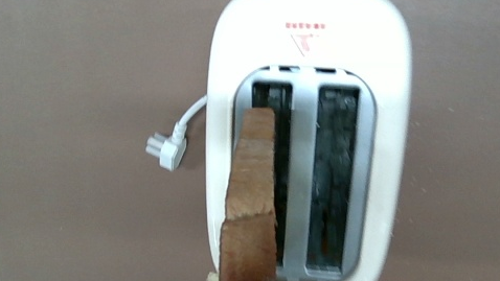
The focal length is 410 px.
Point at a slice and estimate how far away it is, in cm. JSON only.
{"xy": [248, 218], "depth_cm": 13.8}
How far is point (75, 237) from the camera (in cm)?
48.4
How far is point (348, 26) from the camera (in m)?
0.233
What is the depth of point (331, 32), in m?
0.235
